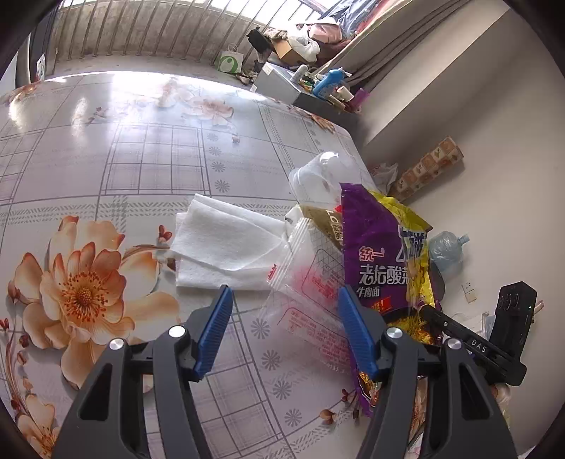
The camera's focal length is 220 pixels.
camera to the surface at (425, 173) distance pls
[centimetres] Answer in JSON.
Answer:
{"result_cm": 126.5}
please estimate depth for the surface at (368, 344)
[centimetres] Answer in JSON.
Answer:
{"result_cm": 7.2}
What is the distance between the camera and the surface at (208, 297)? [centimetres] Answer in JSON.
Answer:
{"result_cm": 13.7}
